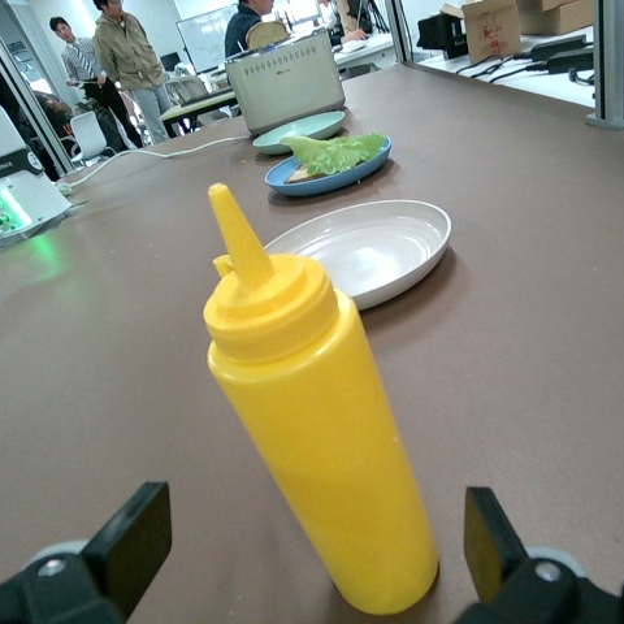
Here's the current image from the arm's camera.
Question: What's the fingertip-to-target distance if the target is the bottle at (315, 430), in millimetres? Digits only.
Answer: 31

